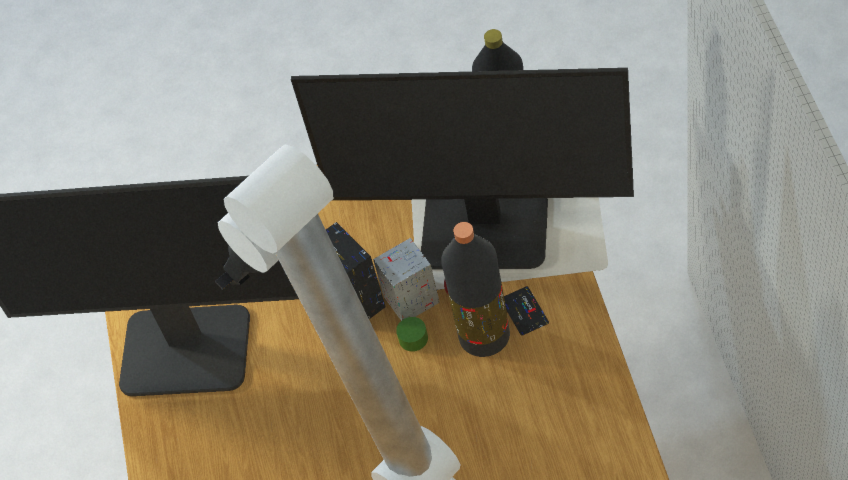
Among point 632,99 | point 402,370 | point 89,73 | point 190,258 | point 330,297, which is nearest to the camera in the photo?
point 330,297

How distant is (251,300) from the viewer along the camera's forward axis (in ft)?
8.599

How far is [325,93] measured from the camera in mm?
2540

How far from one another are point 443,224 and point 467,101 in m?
0.363

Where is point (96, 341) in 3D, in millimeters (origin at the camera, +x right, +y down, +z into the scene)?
(-760, 236, 3695)

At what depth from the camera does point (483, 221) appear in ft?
9.235

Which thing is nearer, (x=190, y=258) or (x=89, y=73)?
(x=190, y=258)

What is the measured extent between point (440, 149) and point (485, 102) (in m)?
0.148

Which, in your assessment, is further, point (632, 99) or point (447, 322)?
point (632, 99)

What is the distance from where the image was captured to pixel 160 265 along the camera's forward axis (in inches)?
99.92

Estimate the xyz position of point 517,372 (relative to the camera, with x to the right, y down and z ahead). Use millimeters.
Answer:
(156, 221, 2653)

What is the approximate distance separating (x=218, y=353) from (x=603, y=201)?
50.58 inches

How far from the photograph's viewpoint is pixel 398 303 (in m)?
2.684

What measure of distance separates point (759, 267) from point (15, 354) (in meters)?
1.779

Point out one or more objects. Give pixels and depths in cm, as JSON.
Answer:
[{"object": "card", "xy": [525, 311], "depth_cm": 271.8}, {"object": "bottle", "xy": [475, 292], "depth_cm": 251.6}]

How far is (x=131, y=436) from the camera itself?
8.804 feet

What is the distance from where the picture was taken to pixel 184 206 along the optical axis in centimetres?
240.5

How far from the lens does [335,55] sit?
4102 mm
